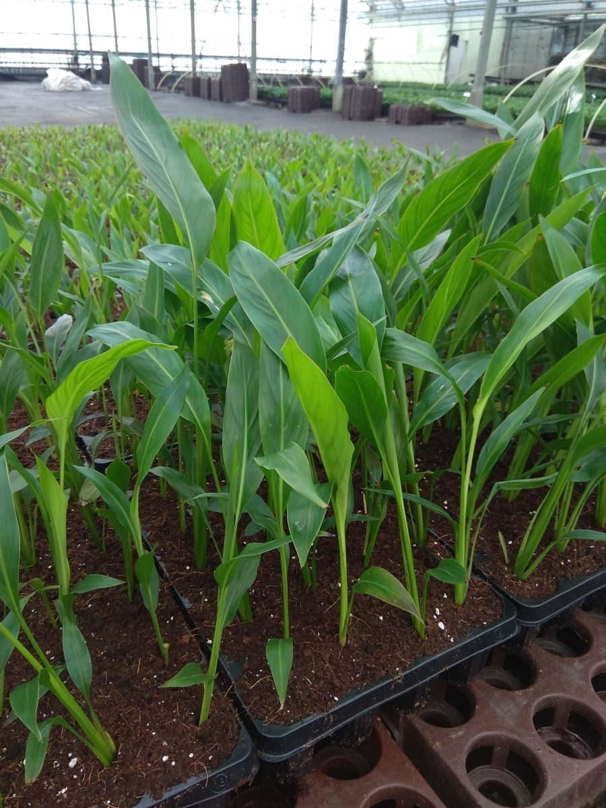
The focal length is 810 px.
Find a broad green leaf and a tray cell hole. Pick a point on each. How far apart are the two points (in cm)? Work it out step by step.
Broad green leaf: pixel (161, 159), depth ≈ 66.2 cm
Tray cell hole: pixel (348, 759), depth ≈ 77.3 cm
Difference in the image plane ≈ 56.5 cm
Depth difference = 77.3 - 66.2 = 11.1 cm
Straight-line distance = sqrt(difference in the image plane^2 + depth difference^2) = sqrt(56.5^2 + 11.1^2) = 57.6 cm
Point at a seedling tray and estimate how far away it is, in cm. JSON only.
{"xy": [368, 695], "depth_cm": 71.7}
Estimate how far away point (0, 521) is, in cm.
59.9
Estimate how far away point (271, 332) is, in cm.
61.5
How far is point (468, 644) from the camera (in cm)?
77.3
